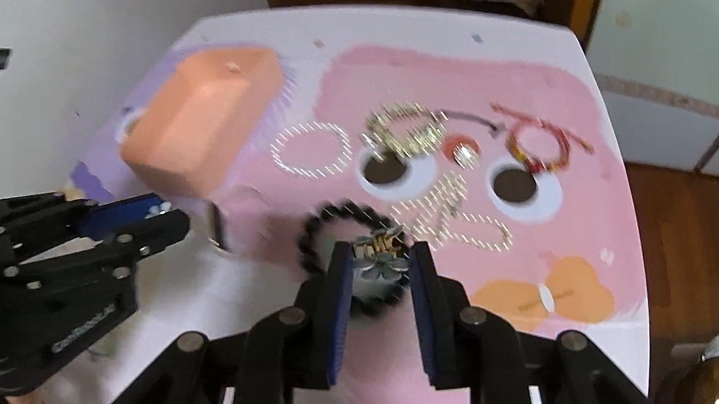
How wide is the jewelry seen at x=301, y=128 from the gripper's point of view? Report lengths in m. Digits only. 0.076
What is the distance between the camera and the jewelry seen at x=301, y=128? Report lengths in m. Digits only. 0.329
